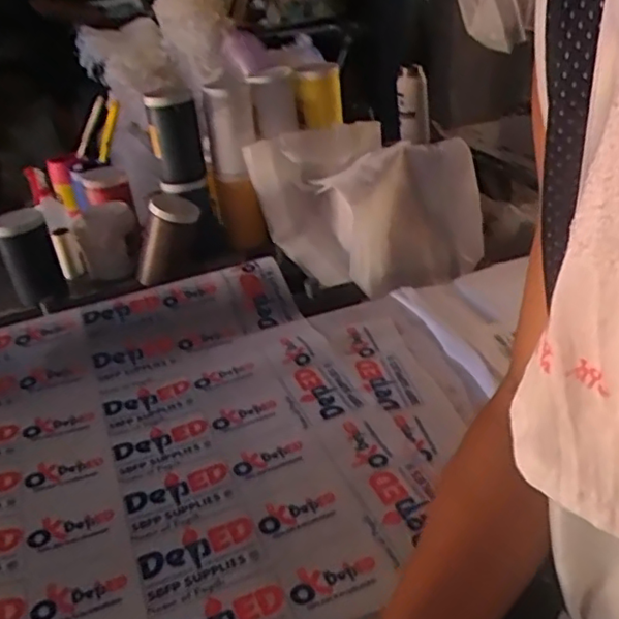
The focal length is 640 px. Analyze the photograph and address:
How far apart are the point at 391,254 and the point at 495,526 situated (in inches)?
32.73

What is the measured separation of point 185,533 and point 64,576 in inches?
5.15

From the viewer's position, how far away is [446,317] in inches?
42.96

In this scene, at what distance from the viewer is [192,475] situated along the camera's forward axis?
82.1cm

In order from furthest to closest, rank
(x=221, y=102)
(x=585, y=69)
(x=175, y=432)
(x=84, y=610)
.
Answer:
1. (x=221, y=102)
2. (x=175, y=432)
3. (x=84, y=610)
4. (x=585, y=69)

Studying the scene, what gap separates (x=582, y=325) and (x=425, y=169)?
3.245ft

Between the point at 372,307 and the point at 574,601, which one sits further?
the point at 372,307

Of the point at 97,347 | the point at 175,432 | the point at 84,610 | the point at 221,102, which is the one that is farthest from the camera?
the point at 221,102

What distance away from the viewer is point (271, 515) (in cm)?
75.0

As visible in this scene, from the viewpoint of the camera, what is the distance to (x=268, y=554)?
70.5 centimetres

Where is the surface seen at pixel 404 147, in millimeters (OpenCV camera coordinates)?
(182, -310, 1224)

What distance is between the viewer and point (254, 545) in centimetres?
71.7

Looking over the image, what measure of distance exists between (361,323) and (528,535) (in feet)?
2.307

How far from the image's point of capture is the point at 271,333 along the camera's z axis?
1.100 m

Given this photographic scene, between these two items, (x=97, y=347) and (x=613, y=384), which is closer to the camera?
(x=613, y=384)

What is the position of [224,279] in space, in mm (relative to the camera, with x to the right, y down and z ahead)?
(-155, -55, 1181)

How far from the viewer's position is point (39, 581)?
0.690m

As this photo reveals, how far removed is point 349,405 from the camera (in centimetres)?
90.9

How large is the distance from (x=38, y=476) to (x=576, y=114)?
0.769 metres

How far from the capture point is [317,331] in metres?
1.080

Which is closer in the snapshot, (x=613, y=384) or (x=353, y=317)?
(x=613, y=384)

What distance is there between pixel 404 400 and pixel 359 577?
0.993ft

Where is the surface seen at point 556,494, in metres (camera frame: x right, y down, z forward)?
(0.122, 0.091, 0.318)
